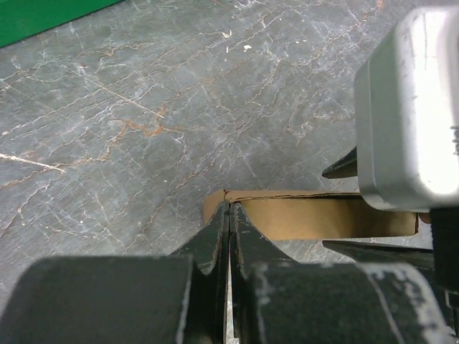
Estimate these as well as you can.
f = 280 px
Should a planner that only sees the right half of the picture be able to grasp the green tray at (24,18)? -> no
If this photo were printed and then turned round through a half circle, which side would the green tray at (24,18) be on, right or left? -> right
